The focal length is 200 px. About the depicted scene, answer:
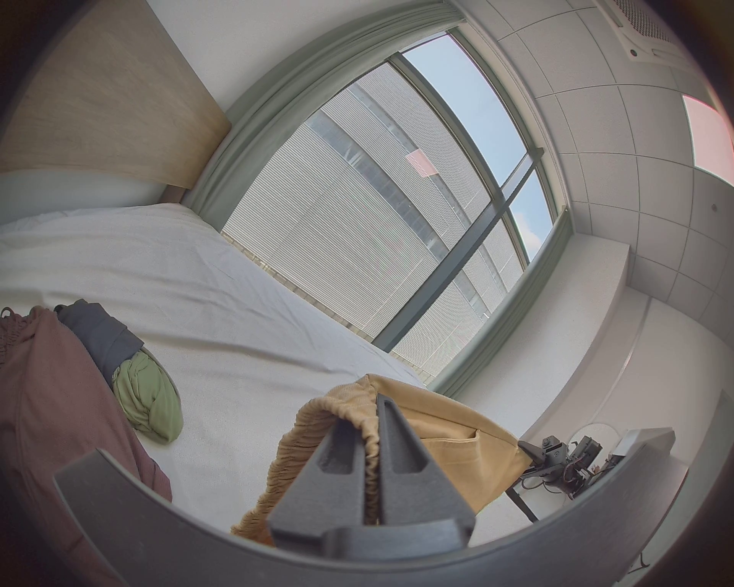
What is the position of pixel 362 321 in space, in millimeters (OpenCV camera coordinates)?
(-25, 212, 1488)

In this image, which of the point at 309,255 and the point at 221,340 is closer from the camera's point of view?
the point at 221,340

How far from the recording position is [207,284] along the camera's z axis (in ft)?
1.661

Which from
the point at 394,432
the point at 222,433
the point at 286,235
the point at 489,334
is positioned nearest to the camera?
the point at 394,432

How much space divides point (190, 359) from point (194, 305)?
0.174 meters

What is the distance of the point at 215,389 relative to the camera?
0.951 feet

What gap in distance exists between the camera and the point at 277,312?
0.740 m

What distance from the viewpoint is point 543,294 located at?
1761 millimetres

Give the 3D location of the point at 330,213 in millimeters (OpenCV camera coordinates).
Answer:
(-215, -487, 1142)

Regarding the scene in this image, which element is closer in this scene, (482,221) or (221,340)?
(221,340)

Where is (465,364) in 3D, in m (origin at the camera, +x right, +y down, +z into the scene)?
(0.938, 0.666, 1.691)

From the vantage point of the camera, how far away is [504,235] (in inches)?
63.32

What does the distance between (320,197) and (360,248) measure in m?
0.412

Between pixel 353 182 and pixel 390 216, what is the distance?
1.081 feet

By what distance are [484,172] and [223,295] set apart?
1.913m

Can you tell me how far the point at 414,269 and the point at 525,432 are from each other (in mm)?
1766

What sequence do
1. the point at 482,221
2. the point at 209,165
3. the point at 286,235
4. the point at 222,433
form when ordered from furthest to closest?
the point at 482,221 > the point at 286,235 > the point at 209,165 > the point at 222,433

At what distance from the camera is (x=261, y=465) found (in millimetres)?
236

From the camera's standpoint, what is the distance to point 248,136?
708mm

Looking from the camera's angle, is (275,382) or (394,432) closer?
(394,432)

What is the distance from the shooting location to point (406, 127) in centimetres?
108.1

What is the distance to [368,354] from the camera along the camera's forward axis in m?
1.129

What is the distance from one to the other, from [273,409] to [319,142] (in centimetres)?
128.9
